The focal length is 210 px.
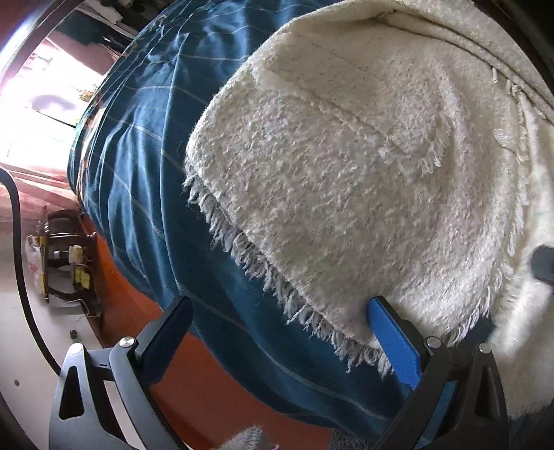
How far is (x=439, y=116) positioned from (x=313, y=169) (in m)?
0.08

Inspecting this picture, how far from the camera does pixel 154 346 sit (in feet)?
0.21

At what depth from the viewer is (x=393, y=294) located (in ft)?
0.33

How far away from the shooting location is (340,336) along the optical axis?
10.6cm

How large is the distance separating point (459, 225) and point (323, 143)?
86 millimetres

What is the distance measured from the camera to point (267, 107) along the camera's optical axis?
10.6 centimetres

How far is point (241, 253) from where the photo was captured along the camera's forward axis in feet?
0.39

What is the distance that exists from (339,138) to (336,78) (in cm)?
4.4

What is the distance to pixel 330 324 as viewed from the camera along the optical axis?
107mm

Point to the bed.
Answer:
[145, 145]

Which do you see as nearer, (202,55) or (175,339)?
(175,339)

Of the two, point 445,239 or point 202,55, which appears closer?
point 445,239

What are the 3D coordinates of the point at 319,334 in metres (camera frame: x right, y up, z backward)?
(0.023, -0.058, -0.108)

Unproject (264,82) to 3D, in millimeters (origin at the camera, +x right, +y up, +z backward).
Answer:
(-8, 88, -105)

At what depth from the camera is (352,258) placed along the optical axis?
0.336 feet

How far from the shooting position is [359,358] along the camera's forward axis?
0.10 m

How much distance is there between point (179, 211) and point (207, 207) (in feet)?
0.09
